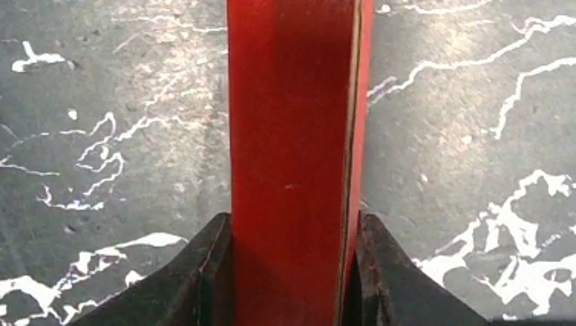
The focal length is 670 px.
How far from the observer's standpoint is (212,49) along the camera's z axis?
20.0 cm

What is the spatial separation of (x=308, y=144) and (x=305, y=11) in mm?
23

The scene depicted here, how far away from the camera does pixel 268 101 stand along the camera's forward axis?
0.116 meters

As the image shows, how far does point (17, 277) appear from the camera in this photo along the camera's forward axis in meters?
0.232

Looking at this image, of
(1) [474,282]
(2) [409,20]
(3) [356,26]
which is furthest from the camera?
(1) [474,282]

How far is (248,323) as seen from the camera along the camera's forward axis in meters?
0.129

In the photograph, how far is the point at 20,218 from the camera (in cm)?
22.4

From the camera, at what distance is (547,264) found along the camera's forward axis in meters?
0.215

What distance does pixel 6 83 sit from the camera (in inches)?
8.20

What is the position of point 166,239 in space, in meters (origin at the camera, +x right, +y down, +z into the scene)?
(-0.040, 0.025, 0.223)

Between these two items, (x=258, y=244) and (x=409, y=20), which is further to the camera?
(x=409, y=20)

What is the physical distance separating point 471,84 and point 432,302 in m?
0.120

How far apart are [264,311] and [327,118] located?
40 millimetres

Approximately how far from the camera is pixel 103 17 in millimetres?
199

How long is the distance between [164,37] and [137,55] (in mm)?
10

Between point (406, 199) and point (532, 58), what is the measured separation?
5.8 centimetres

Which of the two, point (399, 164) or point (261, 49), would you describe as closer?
point (261, 49)

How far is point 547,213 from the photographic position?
20.9cm

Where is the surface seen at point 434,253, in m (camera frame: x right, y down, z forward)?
(0.049, 0.030, 0.217)

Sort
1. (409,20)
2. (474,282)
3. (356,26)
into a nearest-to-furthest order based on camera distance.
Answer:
1. (356,26)
2. (409,20)
3. (474,282)

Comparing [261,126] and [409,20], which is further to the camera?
[409,20]

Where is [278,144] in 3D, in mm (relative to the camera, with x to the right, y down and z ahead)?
(-2, -3, 118)
